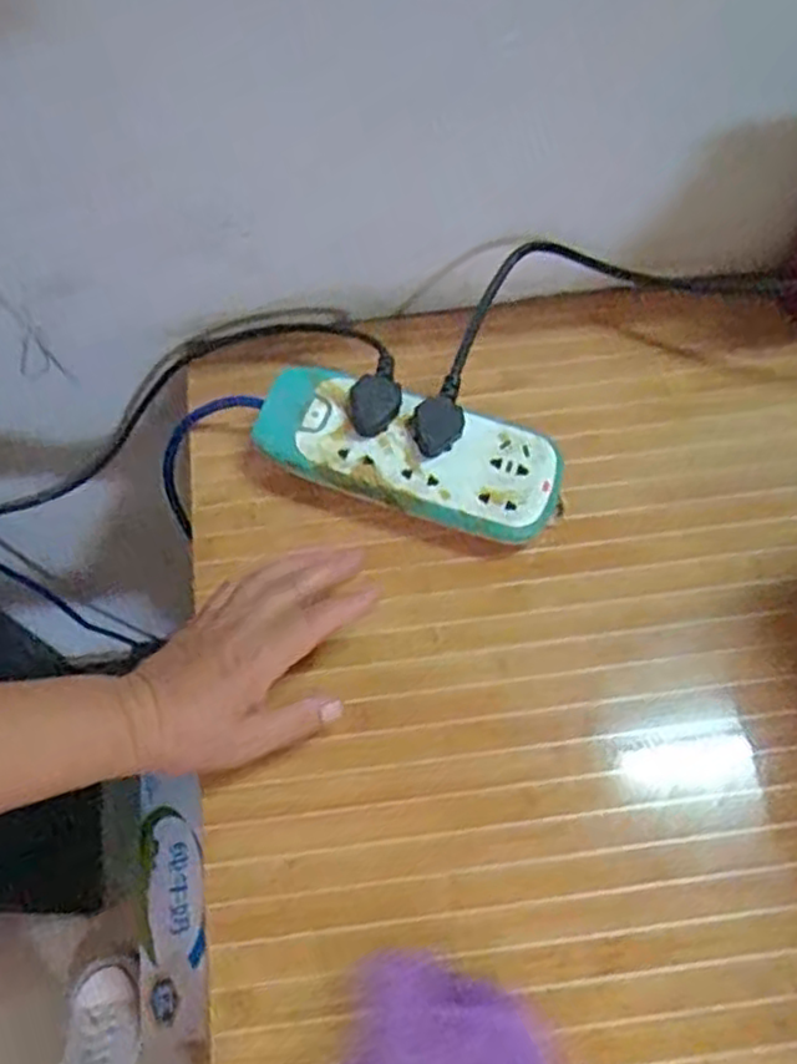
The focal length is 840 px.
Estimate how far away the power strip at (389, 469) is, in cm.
53.4
